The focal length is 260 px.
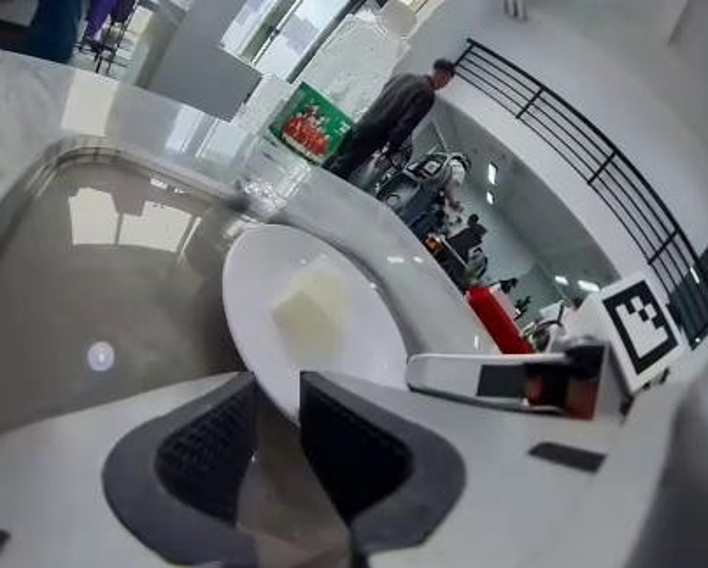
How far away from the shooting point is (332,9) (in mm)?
2309

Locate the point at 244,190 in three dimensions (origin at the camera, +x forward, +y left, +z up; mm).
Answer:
(228, 103, 90)

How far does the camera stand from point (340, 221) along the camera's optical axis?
0.396 metres

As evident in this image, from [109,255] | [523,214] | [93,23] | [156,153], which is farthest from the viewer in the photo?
[523,214]

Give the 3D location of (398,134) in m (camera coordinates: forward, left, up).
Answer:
(1.783, -0.372, 1.067)

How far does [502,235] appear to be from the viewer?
5572mm

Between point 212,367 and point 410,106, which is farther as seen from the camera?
point 410,106

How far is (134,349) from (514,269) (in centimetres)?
649.7

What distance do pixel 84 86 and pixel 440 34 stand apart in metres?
5.115

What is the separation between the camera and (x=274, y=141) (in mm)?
207

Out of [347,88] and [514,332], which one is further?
[514,332]

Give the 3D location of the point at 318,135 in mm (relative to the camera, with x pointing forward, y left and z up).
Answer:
(203, 26, 126)

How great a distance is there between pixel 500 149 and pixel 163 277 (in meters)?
5.179

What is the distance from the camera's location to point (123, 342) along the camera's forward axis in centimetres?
8.5

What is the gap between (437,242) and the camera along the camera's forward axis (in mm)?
3486

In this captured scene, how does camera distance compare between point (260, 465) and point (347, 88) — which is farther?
point (347, 88)

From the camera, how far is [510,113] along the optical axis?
3.601 m

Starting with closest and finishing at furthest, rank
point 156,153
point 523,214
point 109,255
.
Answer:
point 109,255 < point 156,153 < point 523,214

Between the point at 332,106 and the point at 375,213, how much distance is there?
475 mm

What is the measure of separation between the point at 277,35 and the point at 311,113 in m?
3.509

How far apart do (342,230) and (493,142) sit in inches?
193.16

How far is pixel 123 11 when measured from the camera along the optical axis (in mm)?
812

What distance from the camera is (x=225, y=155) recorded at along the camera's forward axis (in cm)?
25.1
